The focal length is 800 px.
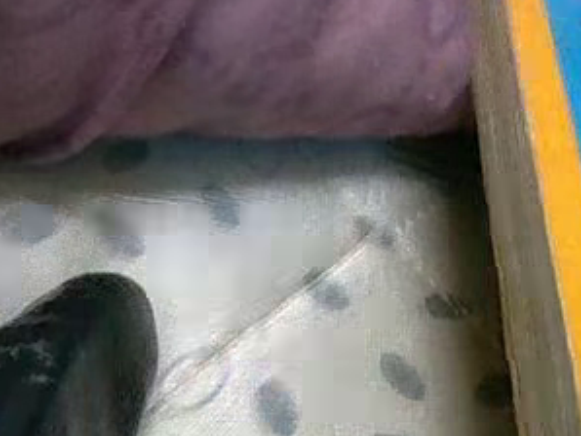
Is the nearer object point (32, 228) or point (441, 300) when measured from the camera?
point (32, 228)

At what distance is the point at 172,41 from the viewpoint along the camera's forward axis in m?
0.094

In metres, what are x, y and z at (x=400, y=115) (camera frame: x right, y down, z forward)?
(0.017, -0.016, 0.124)

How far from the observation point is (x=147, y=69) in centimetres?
9.5

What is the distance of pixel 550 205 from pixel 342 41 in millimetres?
38

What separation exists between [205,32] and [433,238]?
0.060 m

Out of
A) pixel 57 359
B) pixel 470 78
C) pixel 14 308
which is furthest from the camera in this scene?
pixel 470 78

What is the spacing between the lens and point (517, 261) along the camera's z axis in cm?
11.4

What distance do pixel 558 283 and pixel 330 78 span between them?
42mm

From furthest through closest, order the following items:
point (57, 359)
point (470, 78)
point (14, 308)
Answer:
point (470, 78) > point (14, 308) > point (57, 359)

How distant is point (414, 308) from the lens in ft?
0.418

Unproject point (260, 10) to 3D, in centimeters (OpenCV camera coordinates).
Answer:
(-0.4, -2.5, 10.0)

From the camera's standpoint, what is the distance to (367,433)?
0.110 metres

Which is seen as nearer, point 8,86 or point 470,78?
point 8,86

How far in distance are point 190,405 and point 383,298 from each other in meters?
0.037

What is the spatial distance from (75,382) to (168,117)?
0.136 feet

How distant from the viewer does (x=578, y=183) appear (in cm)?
12.0

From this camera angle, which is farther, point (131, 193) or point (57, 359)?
point (131, 193)

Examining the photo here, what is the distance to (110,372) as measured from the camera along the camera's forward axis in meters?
0.090

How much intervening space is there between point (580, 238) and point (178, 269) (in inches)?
2.28

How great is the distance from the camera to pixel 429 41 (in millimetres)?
120

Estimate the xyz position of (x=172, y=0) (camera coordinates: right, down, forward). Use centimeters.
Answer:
(-1.3, -2.4, 9.1)

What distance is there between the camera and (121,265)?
0.367 ft
